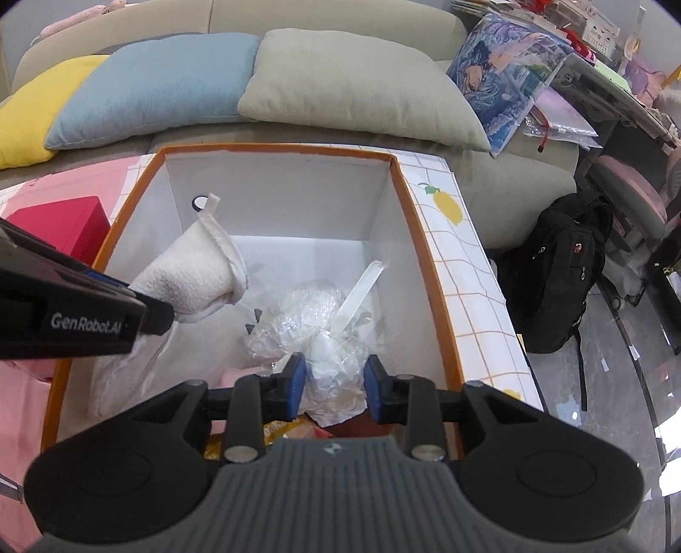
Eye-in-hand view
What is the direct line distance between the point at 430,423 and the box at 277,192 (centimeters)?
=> The distance is about 26.0 centimeters.
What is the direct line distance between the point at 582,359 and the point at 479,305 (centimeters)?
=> The distance is about 77.6 centimeters.
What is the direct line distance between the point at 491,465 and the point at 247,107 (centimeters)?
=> The distance is about 51.6 centimeters.
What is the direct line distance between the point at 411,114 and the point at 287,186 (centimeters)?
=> The distance is about 31.2 centimeters.
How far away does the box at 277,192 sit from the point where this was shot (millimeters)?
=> Around 285 millimeters.
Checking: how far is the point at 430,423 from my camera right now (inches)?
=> 2.6 inches or so.
